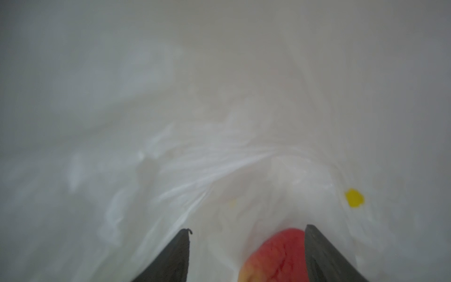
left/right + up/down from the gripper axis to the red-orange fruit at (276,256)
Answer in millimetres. Right by 39 millimetres; down by 69 millimetres
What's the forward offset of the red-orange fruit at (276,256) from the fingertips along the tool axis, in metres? 0.029 metres
